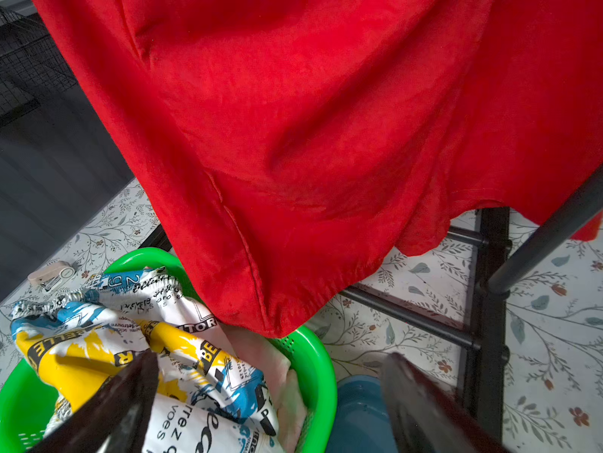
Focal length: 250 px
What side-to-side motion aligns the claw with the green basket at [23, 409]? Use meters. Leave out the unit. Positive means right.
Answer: -0.310
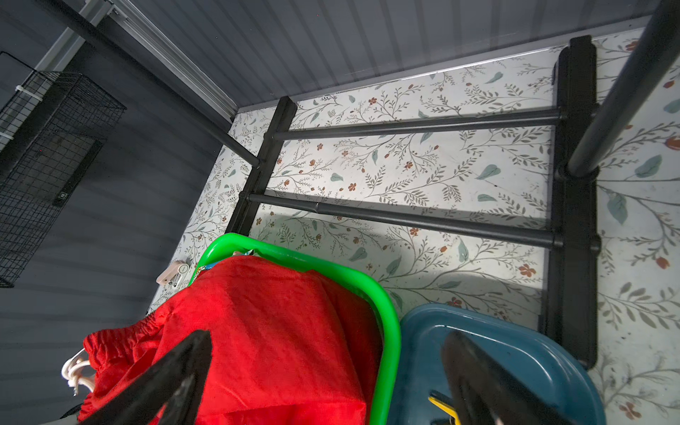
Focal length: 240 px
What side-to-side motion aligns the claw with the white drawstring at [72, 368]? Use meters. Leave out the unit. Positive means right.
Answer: -0.270
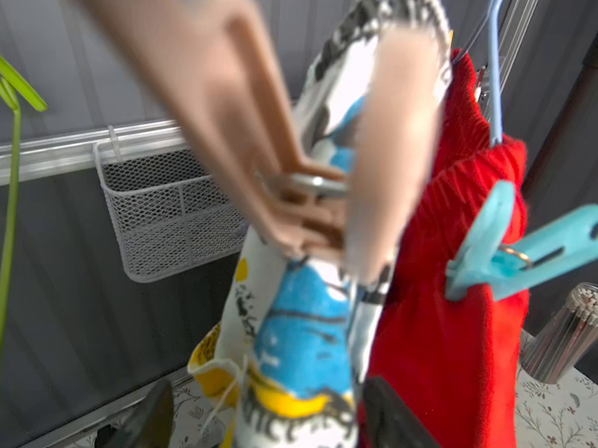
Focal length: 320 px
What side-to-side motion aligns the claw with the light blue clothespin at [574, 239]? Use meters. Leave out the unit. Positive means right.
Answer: +0.122
